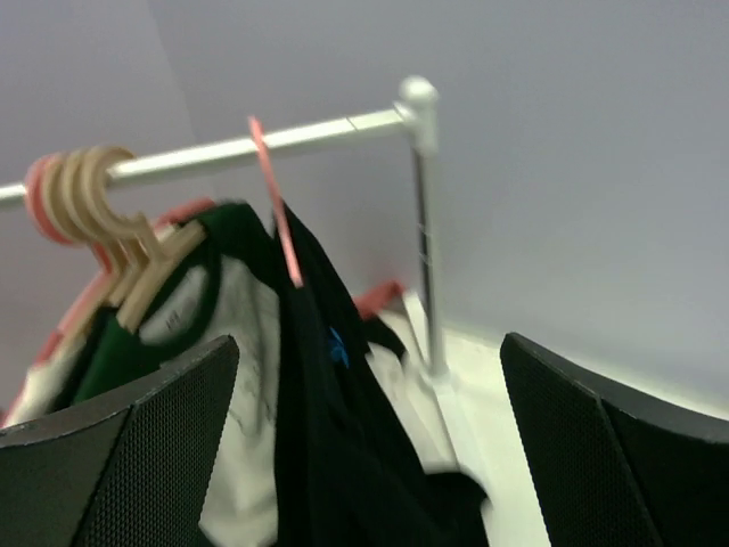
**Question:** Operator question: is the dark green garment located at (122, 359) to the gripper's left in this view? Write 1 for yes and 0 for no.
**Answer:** 1

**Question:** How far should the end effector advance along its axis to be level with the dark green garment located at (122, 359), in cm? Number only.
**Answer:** 10.5

